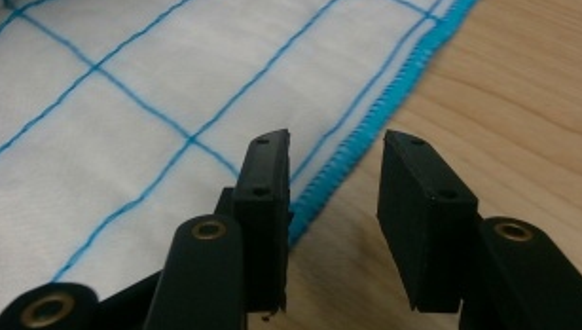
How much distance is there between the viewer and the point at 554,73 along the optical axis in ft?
0.477

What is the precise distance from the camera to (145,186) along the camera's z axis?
12.4 cm

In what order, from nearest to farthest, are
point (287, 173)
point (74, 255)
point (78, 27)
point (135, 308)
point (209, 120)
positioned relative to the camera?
point (135, 308)
point (287, 173)
point (74, 255)
point (209, 120)
point (78, 27)

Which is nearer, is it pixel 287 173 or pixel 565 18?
pixel 287 173

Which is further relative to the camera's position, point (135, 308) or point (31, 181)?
point (31, 181)

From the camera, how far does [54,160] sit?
0.423ft

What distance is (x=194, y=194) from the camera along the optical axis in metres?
0.123

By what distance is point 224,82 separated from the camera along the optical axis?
0.144m

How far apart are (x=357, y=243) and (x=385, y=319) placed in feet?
0.068

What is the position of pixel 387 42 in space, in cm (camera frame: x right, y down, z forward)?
(3.6, -4.6, 15.2)

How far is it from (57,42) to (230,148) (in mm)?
83

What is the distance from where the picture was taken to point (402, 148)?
86 mm

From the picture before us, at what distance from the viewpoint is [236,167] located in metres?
0.127

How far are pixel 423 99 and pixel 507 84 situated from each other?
0.103 feet

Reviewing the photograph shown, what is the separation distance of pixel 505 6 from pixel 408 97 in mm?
65

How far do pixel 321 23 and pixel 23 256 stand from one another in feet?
0.407

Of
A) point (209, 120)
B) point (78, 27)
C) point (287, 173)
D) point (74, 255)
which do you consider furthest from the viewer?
point (78, 27)

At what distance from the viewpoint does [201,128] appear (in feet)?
0.442

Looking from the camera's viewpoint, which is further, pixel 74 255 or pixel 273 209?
pixel 74 255

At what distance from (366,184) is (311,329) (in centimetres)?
4.4

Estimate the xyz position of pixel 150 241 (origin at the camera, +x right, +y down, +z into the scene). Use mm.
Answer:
(-39, 21, 116)

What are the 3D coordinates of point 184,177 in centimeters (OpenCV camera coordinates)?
(-3.2, 0.4, 12.6)

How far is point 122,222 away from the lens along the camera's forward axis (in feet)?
0.389
